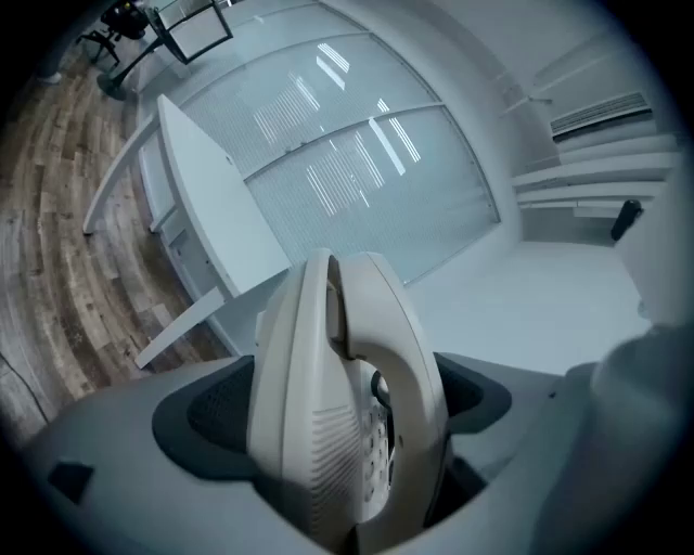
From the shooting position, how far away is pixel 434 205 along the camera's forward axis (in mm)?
1007

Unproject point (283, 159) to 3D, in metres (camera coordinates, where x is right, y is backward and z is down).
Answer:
(-0.389, -0.842, -0.719)

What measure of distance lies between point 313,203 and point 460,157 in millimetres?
1202

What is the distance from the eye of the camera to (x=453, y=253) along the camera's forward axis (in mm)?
1079

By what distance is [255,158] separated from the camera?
2.620 feet

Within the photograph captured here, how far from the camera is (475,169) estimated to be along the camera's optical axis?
3.246ft

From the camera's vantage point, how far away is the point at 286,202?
896 millimetres

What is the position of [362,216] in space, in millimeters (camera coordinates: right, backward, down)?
(96, -967, -373)

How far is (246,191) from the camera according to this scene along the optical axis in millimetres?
796

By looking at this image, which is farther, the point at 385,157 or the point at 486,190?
the point at 486,190

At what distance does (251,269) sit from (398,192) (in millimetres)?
963

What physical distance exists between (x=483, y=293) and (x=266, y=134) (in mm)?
1901

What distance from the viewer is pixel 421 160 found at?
3.102ft

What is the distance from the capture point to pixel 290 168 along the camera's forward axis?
2.825 ft

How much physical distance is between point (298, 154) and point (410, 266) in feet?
3.331

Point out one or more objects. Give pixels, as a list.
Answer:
- telephone (336, 401)

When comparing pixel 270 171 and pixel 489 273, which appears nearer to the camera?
pixel 270 171

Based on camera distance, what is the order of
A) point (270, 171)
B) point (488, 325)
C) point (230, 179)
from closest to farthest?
point (230, 179) < point (270, 171) < point (488, 325)
